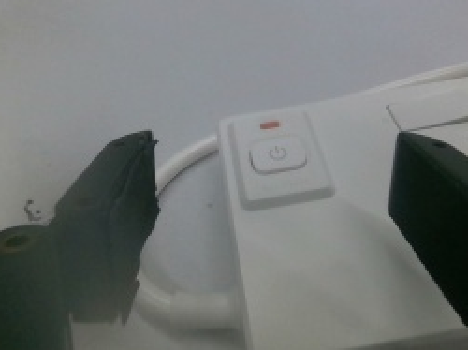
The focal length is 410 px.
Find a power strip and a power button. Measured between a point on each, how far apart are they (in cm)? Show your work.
Power strip: pixel (341, 296), depth ≈ 10.2 cm
Power button: pixel (277, 154), depth ≈ 13.4 cm
Gap in the image plane ≈ 3.7 cm
Depth gap = 13.4 - 10.2 = 3.2 cm
Distance = sqrt(gap in the image plane^2 + depth gap^2) = sqrt(3.7^2 + 3.2^2) = 4.9 cm
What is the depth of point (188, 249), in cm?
14.1
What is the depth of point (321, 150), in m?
0.14
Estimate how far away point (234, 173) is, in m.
0.13
